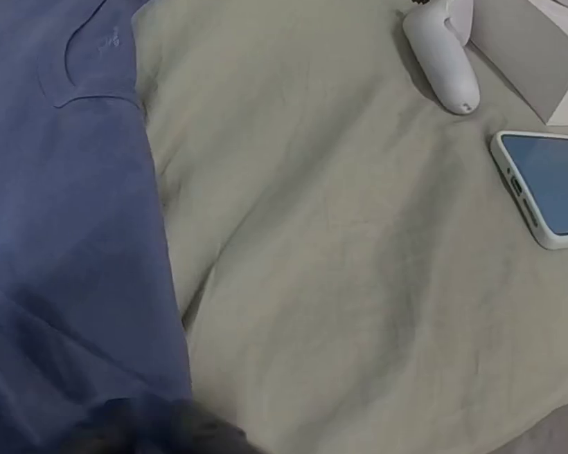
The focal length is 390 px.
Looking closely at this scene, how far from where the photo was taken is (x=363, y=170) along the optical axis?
193 mm

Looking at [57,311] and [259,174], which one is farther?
[259,174]

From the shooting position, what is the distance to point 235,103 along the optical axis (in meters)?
0.208

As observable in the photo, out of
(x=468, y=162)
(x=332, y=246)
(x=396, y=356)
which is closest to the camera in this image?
(x=396, y=356)

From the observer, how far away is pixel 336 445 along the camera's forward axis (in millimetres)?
126

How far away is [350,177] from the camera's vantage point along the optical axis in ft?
0.620

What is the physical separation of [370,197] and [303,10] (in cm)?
17.8

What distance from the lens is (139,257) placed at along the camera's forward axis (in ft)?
0.476

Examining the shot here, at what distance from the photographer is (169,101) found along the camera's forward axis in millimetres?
202

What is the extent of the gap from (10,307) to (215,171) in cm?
10.9

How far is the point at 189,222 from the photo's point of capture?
0.163 meters

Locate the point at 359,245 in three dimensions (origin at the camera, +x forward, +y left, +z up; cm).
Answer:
(17.0, -3.3, -0.8)

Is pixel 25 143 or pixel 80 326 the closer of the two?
pixel 80 326

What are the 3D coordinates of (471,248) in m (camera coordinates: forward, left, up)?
(0.181, -0.091, -0.009)

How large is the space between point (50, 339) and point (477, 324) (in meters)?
0.174

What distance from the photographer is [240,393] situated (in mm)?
129

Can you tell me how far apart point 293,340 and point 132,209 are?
8.5cm

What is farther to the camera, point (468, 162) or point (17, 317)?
point (468, 162)

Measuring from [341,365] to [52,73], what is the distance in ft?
0.717

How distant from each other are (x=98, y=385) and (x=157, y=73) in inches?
6.99

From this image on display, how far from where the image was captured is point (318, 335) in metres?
0.146

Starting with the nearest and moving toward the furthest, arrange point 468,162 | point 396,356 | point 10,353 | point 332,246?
1. point 10,353
2. point 396,356
3. point 332,246
4. point 468,162

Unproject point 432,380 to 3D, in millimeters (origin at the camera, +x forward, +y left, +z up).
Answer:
(144, -61, -57)
